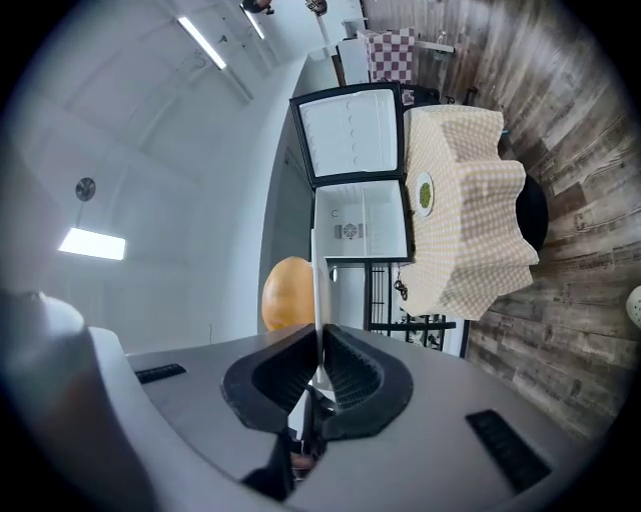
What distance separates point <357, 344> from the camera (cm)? 8
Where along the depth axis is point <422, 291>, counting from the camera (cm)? 53
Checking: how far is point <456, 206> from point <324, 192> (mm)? 640
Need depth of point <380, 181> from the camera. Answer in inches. 27
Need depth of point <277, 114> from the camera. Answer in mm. 2187
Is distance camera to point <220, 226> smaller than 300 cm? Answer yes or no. yes
